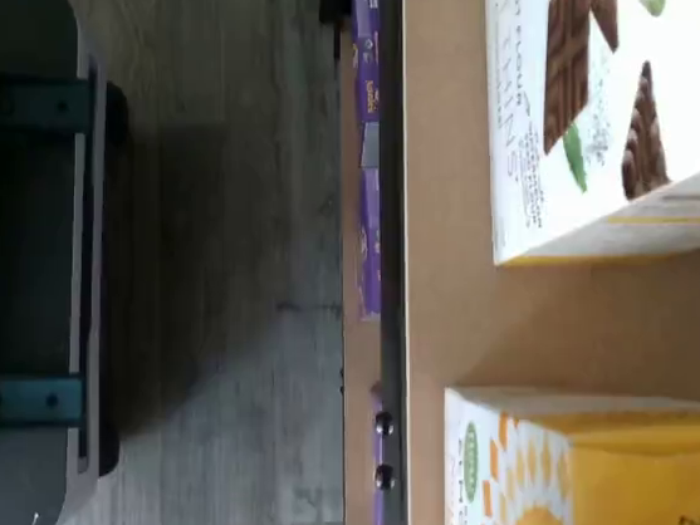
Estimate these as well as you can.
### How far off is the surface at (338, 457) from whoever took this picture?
I'd estimate 38 in.

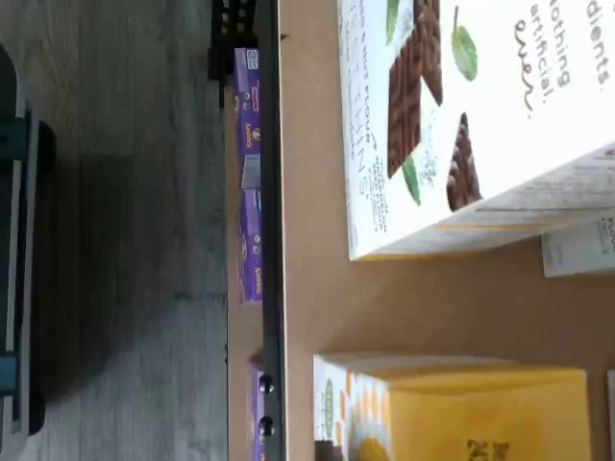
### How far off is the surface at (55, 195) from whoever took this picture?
I'd estimate 38 in.

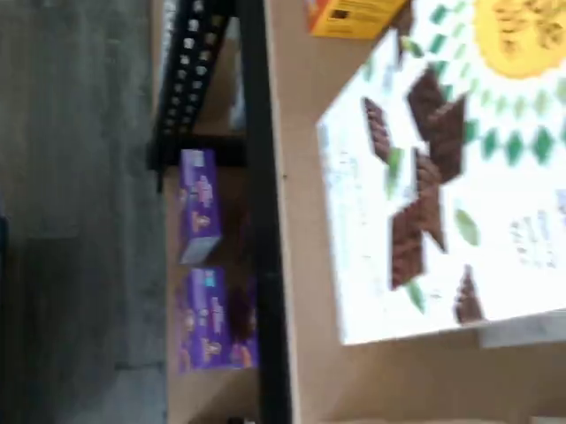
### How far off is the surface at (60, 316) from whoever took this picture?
I'd estimate 37 in.

